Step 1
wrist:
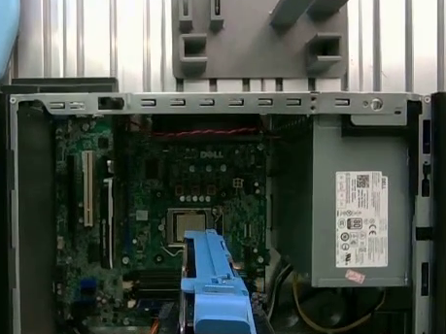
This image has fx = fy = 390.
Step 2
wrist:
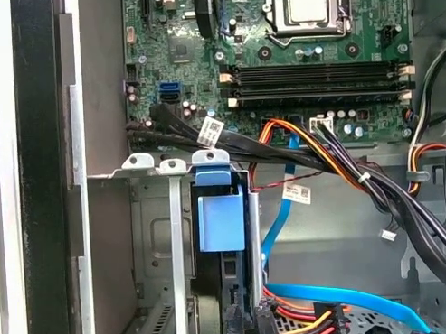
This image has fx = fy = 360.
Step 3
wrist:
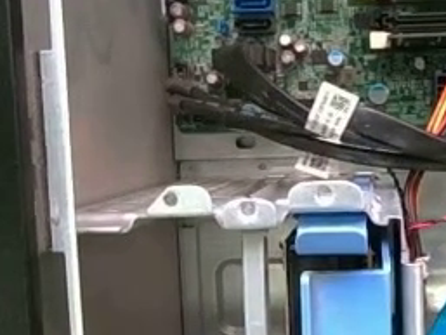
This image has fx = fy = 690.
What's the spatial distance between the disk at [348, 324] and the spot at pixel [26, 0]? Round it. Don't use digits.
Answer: Ten centimetres
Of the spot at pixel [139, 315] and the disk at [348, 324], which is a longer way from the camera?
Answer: The spot at pixel [139, 315]
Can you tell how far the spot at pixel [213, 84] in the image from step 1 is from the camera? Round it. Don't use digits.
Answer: Forty-six centimetres
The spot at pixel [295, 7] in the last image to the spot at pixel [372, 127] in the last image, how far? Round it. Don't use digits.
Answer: Nine centimetres
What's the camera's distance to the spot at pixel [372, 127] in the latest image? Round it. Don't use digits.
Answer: Twenty-two centimetres
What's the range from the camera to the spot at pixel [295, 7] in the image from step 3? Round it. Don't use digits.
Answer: Twenty-nine centimetres
